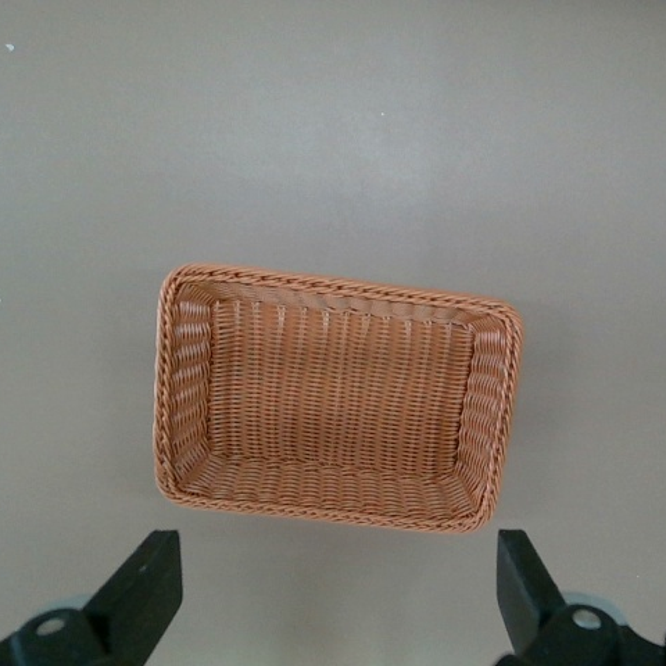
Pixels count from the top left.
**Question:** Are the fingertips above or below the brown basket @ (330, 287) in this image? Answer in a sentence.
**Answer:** The fingertips appear below the brown basket @ (330, 287) in the image.

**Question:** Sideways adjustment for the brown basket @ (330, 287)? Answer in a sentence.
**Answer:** The left/right gap between the gripper fingers and the brown basket measures 3.1 cm to the left.

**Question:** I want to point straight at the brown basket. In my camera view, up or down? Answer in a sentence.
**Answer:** To line up on the brown basket, the camera view shows the gripper should go up.

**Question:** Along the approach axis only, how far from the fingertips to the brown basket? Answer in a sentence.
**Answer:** Ignoring sideways offset, the brown basket is ahead of the fingertips along the gripper's pointing direction by 34.6 cm.

